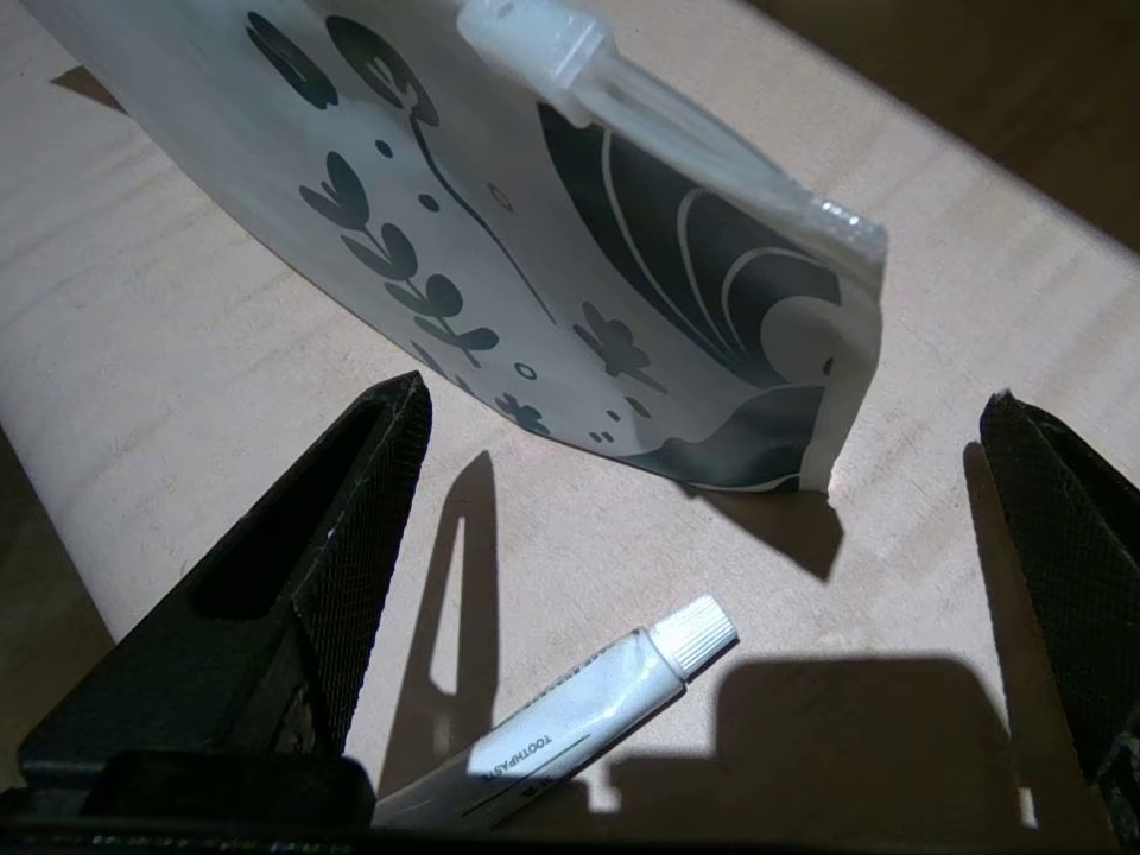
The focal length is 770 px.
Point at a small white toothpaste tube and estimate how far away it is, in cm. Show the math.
Location: (583, 717)
Opposite edges: (536, 697), (584, 768)
Size in the image = √((584 − 536)² + (768 − 697)²) = 86 px
True size ≈ 1.4 cm
Distance from the camera = focal length × true size ÷ size in the image = 770 × 1.4 ÷ 86 = 12.5 cm
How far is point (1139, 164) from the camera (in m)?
0.160
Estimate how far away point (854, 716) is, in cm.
12.6
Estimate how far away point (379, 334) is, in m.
0.167
